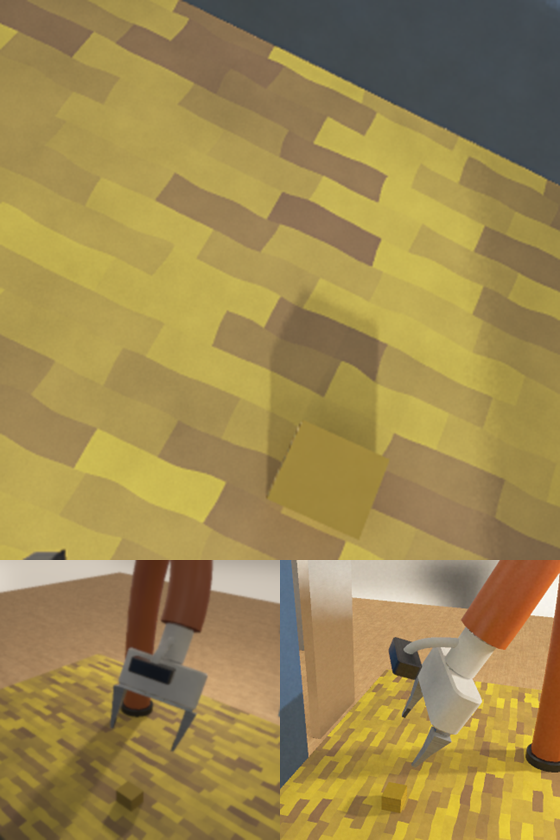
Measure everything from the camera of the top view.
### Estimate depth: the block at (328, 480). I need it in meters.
About 0.225 meters.

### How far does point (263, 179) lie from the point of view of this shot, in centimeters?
About 30.3 centimeters.

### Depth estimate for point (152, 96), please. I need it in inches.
About 12.5 inches.

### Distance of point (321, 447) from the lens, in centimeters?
About 22.9 centimeters.

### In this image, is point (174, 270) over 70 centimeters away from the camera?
No.

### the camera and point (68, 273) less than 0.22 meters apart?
No.

